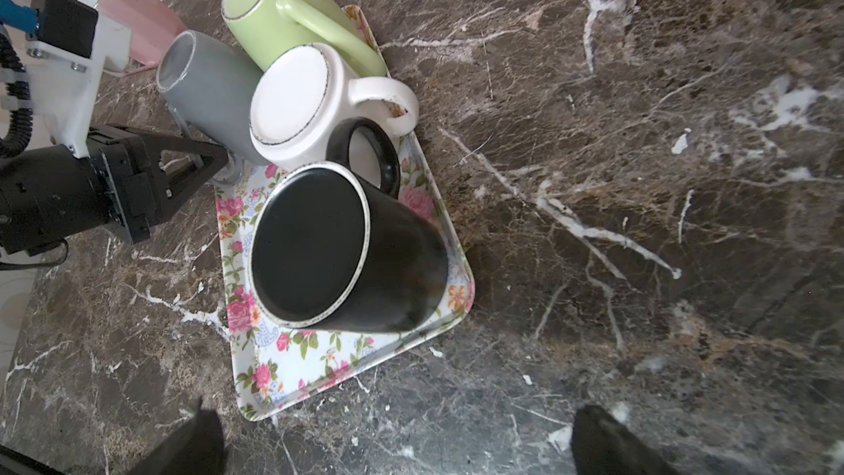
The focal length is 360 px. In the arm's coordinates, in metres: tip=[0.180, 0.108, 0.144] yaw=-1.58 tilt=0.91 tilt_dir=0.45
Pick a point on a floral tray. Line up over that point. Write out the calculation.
Floral tray: at (276, 365)
Spot straight below the gripper: (516, 383)
Error right in the image ≈ -0.189 m
Error up in the image ≈ 0.006 m
Image right, in the arm's axes = (cos(yaw), sin(yaw)) = (cos(-1.58), sin(-1.58)) = (-0.009, -1.000)
Image up, in the arm's axes = (-sin(yaw), cos(yaw)) = (1.000, -0.009)
Move = error right × image right + error up × image up = -0.189 × (-0.009, -1.000) + 0.006 × (1.000, -0.009) = (0.008, 0.189) m
New position = tip + move = (0.180, 0.108) + (0.008, 0.189) = (0.188, 0.297) m
Distance to move = √(0.008² + 0.189²) = 0.189 m
Lined up before the move (within 0.02 m)? 0.189 ≥ 0.02, so no
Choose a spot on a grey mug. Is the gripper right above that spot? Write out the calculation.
Grey mug: at (211, 90)
Spot straight below the gripper: (516, 383)
Error right in the image ≈ -0.200 m
Error up in the image ≈ 0.203 m
Image right, in the arm's axes = (cos(yaw), sin(yaw)) = (cos(-1.58), sin(-1.58)) = (-0.009, -1.000)
Image up, in the arm's axes = (-sin(yaw), cos(yaw)) = (1.000, -0.009)
Move = error right × image right + error up × image up = -0.200 × (-0.009, -1.000) + 0.203 × (1.000, -0.009) = (0.205, 0.198) m
New position = tip + move = (0.180, 0.108) + (0.205, 0.198) = (0.385, 0.306) m
Distance to move = √(0.205² + 0.198²) = 0.285 m
Lined up (within 0.02 m)? 0.285 ≥ 0.02, so no
